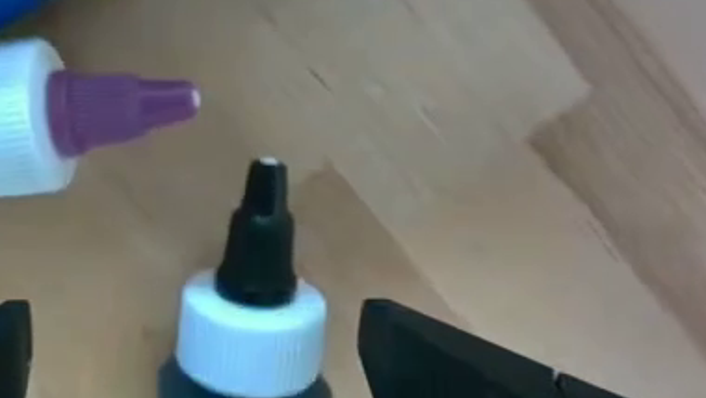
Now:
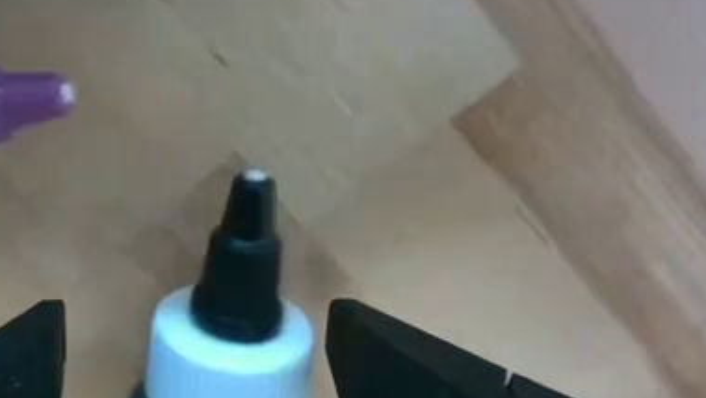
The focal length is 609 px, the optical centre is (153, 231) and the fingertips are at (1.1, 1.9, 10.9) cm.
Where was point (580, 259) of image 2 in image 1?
[649, 275]
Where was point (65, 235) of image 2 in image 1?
[170, 231]
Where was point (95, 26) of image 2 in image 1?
[215, 46]
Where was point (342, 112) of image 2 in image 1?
[426, 127]
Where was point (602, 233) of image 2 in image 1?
[669, 248]
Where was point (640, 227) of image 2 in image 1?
out of view
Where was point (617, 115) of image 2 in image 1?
[684, 140]
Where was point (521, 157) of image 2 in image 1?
[590, 175]
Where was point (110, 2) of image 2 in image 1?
[229, 26]
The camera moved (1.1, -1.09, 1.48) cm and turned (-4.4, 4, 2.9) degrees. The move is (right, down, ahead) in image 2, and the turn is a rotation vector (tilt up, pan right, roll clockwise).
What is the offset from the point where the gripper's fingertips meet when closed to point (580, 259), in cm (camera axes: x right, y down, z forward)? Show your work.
In image 1: (649, 275)
Lens distortion: small
Corrected for the turn = (649, 275) rotated by (4.4, -4, -2.9) degrees = (582, 204)
Shift in y = 204 - 259 = -55 px
Pixels from centre = 204 - 231 = -27 px
Depth = (focal length * move down - pixels from centre * move ahead) / shift = (609 * (-1.09) - (-27) * 1.48) / (-55) = (-663.81 - (-39.96)) / (-55) = -623.85 / (-55) = 11.3 cm
Right of the camera = (x - centre x) * depth / focal length = (580 - 153) * 11.3 / 609 = 7.9 cm
Down from the camera = (y - centre y) * depth / focal length = (259 - 231) * 11.3 / 609 = 0.5 cm
From the fingertips = (right, down, depth) - fingertips = (7.9, 0.5, 11.3) - (1.1, 1.9, 10.9) = (6.8, -1.4, 0.4) cm
Would closing now pinch that exact spot? no
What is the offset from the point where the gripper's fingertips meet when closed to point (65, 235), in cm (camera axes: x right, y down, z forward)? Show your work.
In image 1: (170, 231)
Lens distortion: small
Corrected for the turn = (170, 231) rotated by (4.4, -4, -2.9) degrees = (126, 184)
Shift in x = 126 - 65 = 61 px
Pixels from centre = 126 - 153 = -27 px
Depth = (focal length * move right - pixels from centre * move ahead) / shift = (609 * 1.1 - (-27) * 1.48) / 61 = (669.9 - (-39.96)) / 61 = 709.86 / 61 = 11.6 cm
Right of the camera = (x - centre x) * depth / focal length = (65 - 153) * 11.6 / 609 = -1.7 cm
Down from the camera = (y - centre y) * depth / focal length = (235 - 231) * 11.6 / 609 = 0.1 cm
From the fingertips = (right, down, depth) - fingertips = (-1.7, 0.1, 11.6) - (1.1, 1.9, 10.9) = (-2.8, -1.8, 0.7) cm
Would closing now pinch that exact spot? maybe
